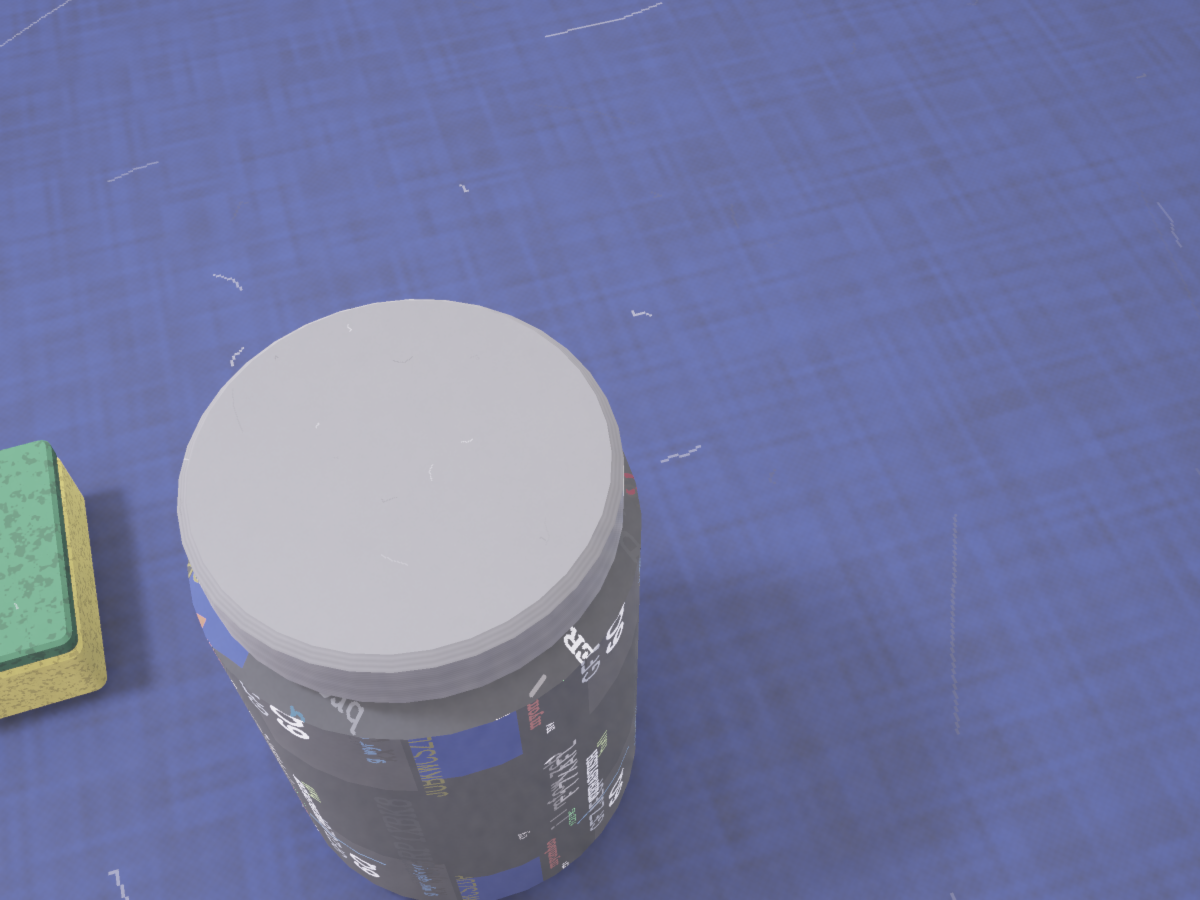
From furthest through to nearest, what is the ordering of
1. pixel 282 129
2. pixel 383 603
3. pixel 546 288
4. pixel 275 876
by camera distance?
pixel 282 129 → pixel 546 288 → pixel 275 876 → pixel 383 603

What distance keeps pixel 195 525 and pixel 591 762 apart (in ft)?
0.298

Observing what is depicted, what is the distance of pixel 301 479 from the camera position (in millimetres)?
212

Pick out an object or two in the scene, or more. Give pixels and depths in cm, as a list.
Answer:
- jar (425, 589): 20.0 cm

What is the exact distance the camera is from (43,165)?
422mm

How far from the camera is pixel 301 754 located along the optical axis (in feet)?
0.745

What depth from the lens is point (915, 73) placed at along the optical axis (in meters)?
0.442

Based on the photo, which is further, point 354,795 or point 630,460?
point 630,460

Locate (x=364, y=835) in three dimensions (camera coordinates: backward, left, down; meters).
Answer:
(-0.255, 0.045, 0.074)

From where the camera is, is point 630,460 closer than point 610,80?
Yes

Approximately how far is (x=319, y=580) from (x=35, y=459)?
0.516ft

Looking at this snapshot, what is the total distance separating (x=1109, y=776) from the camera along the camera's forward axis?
0.305m

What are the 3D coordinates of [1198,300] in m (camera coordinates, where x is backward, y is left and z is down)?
(-0.385, -0.174, -0.043)

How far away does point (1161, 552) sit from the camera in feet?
1.108

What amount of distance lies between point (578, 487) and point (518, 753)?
0.049m

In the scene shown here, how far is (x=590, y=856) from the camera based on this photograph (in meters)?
0.296

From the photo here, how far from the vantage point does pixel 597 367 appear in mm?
374

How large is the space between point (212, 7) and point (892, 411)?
0.920 feet
